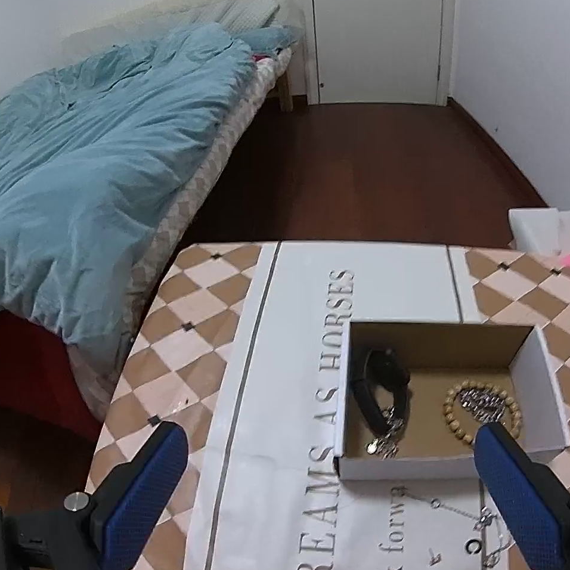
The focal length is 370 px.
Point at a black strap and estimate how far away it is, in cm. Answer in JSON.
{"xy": [373, 368], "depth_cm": 33.3}
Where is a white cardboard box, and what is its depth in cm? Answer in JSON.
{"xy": [443, 355], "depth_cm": 33.4}
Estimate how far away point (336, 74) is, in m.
1.947
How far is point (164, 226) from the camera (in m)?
0.547
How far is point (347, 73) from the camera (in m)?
1.942
